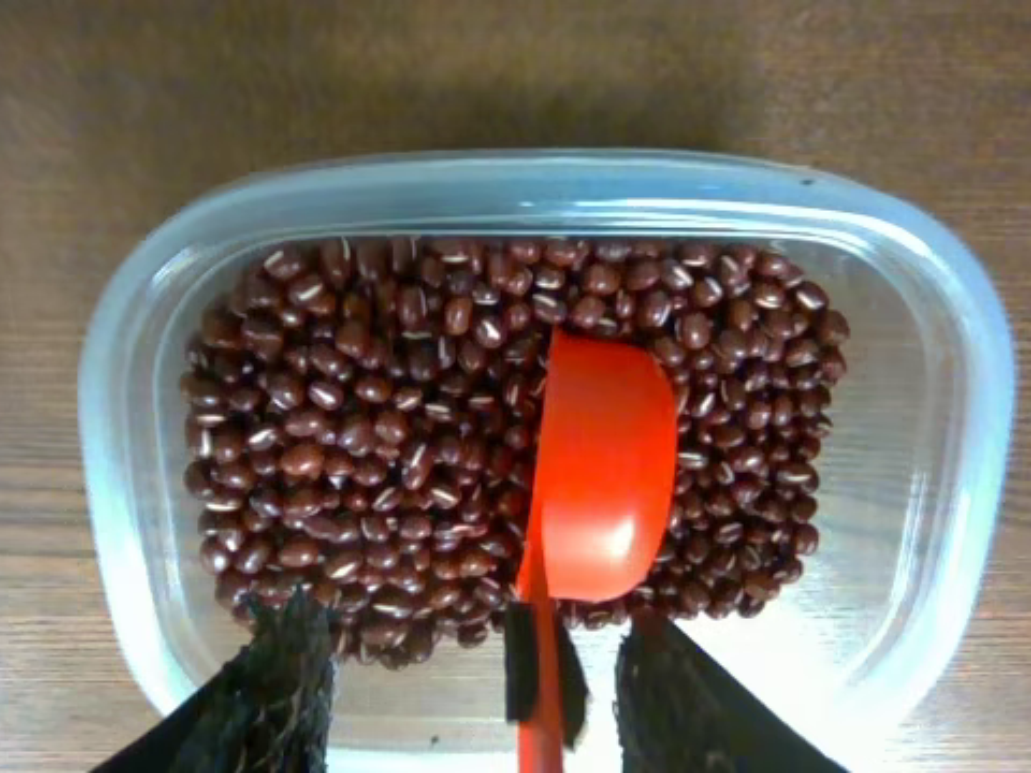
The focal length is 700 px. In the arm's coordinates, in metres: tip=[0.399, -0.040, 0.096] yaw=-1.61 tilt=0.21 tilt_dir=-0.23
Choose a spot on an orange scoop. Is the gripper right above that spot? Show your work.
Orange scoop: pixel (606, 447)
Going straight down, the gripper lands at: (474, 506)
Offset right in the image ≈ 0.024 m
Offset up in the image ≈ 0.014 m
Image right, in the arm's axes = (cos(yaw), sin(yaw)) = (cos(-1.61), sin(-1.61)) = (-0.039, -0.999)
Image up, in the arm's axes = (-sin(yaw), cos(yaw)) = (0.999, -0.039)
Move = offset right × image right + offset up × image up = 0.024 × (-0.039, -0.999) + 0.014 × (0.999, -0.039) = (0.013, -0.025) m
Goal = tip + move = (0.399, -0.040) + (0.013, -0.025) = (0.412, -0.065) m
Length of the move = √(0.013² + (-0.025)²) = 0.028 m
Lined up (within 0.02 m)? 0.028 ≥ 0.02, so no
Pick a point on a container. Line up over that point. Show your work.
Container: pixel (935, 436)
Going straight down, the gripper lands at: (474, 506)
Offset right in the image ≈ 0.085 m
Offset up in the image ≈ 0.017 m
Image right, in the arm's axes = (cos(yaw), sin(yaw)) = (cos(-1.61), sin(-1.61)) = (-0.039, -0.999)
Image up, in the arm's axes = (-sin(yaw), cos(yaw)) = (0.999, -0.039)
Move = offset right × image right + offset up × image up = 0.085 × (-0.039, -0.999) + 0.017 × (0.999, -0.039) = (0.014, -0.086) m
Goal = tip + move = (0.399, -0.040) + (0.014, -0.086) = (0.413, -0.126) m
Length of the move = √(0.014² + (-0.086)²) = 0.087 m
Lined up already (within 0.02 m)? 0.087 ≥ 0.02, so no
